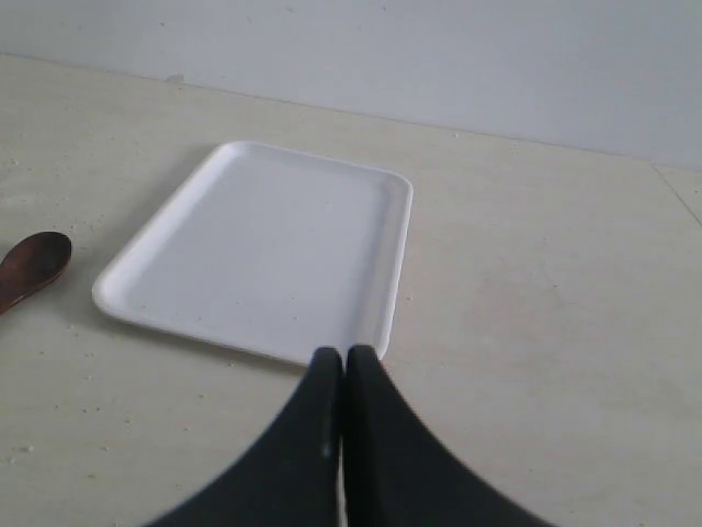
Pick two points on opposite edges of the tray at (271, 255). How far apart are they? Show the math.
True span ≈ 19.7 cm
Edges: (145, 225), (399, 278)
Span in the image = sqrt((399 - 145)^2 + (278 - 225)^2) = 259 px
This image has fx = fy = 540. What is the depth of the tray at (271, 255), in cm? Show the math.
Distance = focal length * true span / span in the image = 540 * 19.7 / 259 = 41.1 cm
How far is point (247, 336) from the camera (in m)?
0.35
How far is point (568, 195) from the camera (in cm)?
57.2
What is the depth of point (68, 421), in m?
0.28
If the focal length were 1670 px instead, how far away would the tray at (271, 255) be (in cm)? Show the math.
Distance = focal length * true span / span in the image = 1670 * 19.7 / 259 = 127.0 cm
